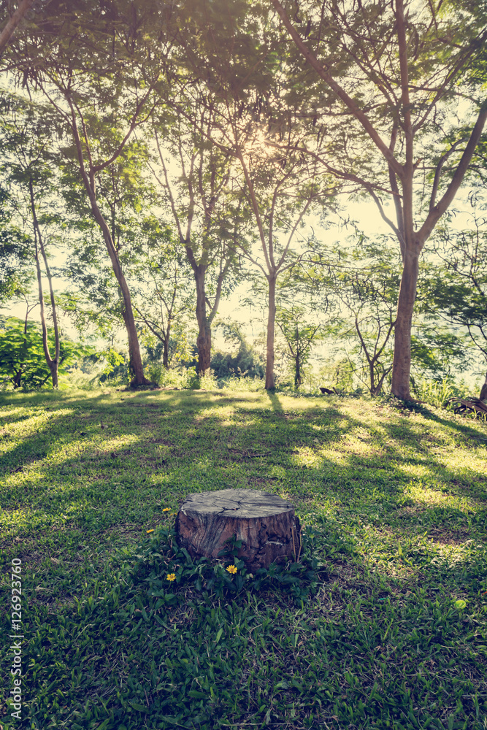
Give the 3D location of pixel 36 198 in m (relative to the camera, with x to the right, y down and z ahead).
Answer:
(-7.67, -6.20, 12.94)

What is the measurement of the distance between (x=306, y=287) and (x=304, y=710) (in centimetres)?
1537

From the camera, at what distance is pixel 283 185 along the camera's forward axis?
1255 centimetres

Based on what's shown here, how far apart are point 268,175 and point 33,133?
8.17 meters

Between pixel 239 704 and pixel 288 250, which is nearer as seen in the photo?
pixel 239 704

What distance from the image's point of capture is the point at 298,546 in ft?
8.77

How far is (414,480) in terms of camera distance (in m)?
4.50

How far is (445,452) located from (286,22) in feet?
27.3

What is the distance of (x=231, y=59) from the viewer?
754 centimetres

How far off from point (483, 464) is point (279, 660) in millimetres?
4561

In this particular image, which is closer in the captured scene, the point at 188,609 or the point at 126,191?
the point at 188,609

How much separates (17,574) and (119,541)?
76cm

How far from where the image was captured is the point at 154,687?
1884 millimetres

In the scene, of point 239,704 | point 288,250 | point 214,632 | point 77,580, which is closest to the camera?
point 239,704

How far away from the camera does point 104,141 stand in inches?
498

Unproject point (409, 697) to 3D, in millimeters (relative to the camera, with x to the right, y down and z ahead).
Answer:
(867, 1739, 1821)

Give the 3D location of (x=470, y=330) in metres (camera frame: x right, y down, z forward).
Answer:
(10.14, -1.55, 15.55)

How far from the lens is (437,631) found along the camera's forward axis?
2.17 meters

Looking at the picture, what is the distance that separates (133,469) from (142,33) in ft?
26.5

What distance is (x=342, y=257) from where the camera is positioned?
13.8 meters

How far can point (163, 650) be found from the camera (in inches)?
81.5

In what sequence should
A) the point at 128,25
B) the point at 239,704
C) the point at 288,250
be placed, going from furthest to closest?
the point at 288,250 > the point at 128,25 > the point at 239,704

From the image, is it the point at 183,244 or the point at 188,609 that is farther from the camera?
the point at 183,244
